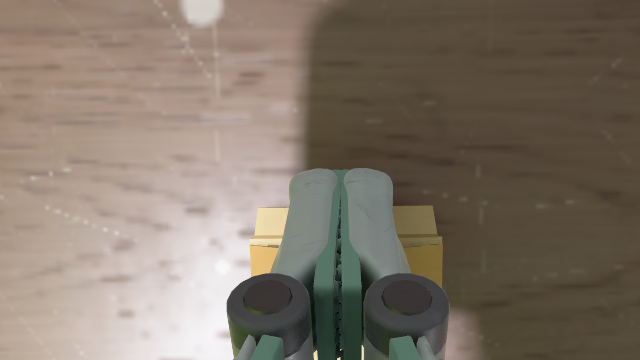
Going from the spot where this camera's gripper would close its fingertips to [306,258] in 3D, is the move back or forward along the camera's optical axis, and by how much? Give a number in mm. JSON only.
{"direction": "back", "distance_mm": 26}

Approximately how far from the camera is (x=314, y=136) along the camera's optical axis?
157 millimetres

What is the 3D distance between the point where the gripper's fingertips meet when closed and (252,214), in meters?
0.04

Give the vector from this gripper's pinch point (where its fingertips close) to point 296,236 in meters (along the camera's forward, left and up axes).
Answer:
(-0.018, 0.010, 0.003)

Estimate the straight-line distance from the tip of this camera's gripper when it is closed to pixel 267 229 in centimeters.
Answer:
3.3

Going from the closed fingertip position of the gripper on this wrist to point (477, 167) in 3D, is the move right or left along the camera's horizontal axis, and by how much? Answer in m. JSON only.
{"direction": "right", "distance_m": 0.038}

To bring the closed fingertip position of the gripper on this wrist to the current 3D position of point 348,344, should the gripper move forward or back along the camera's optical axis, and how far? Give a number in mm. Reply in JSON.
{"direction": "back", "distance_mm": 25}

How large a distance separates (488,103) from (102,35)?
107 mm

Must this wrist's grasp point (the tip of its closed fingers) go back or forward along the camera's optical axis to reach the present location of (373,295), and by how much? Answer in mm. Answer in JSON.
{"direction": "back", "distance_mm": 36}

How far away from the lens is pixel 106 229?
166 millimetres

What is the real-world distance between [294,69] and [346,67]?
0.046ft

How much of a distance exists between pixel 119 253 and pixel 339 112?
0.08 metres

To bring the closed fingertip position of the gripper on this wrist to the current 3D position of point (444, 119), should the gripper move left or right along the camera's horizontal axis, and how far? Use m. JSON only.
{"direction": "right", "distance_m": 0.029}

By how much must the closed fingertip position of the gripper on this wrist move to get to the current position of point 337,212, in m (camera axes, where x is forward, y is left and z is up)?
(-0.011, 0.001, 0.007)

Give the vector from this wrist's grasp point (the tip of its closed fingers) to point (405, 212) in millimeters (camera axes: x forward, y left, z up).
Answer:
(24, -19, 5)

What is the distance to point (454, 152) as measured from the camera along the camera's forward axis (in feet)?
0.51

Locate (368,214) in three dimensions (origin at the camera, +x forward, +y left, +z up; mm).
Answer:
(122, -10, -7)

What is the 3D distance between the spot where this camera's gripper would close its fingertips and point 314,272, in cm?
2.5

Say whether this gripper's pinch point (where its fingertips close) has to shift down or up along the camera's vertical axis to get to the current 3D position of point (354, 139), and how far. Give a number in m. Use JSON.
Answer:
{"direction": "up", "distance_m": 0.026}

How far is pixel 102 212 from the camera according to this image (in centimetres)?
16.5
